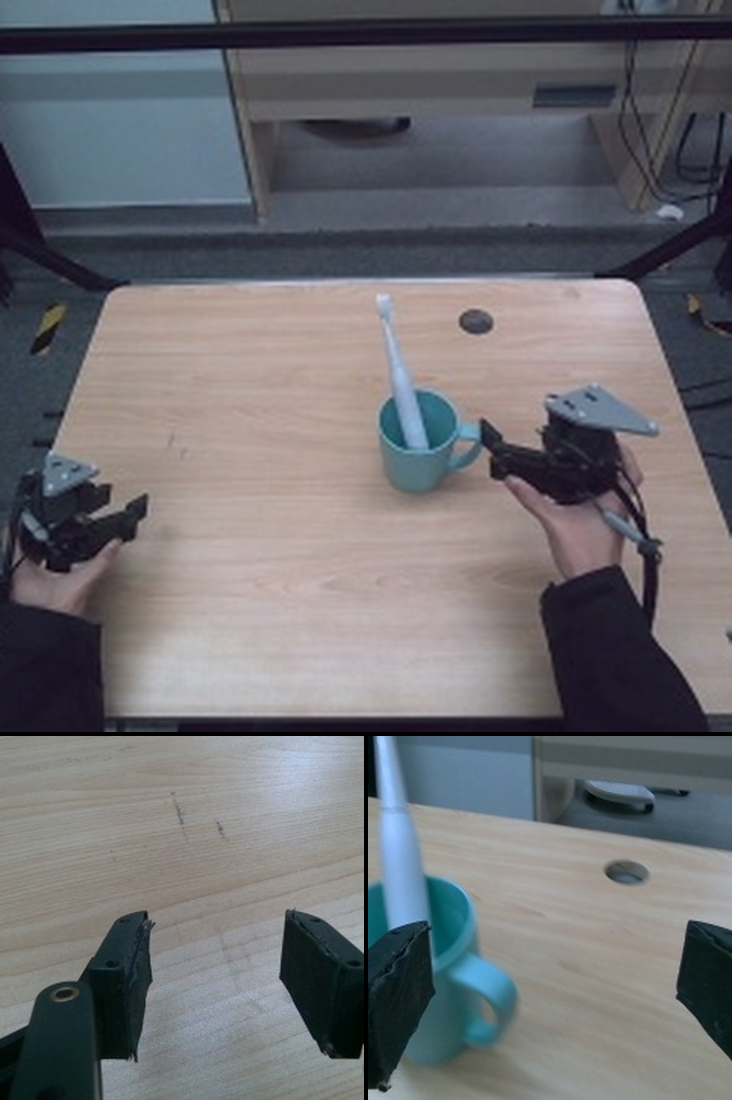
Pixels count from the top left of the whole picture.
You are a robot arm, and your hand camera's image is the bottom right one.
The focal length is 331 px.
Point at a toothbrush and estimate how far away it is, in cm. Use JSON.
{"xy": [399, 850], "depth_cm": 18.5}
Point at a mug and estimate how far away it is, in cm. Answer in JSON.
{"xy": [445, 1019], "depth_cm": 18.8}
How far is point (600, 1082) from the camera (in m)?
0.207
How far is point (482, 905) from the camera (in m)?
0.344
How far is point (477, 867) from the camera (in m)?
0.398
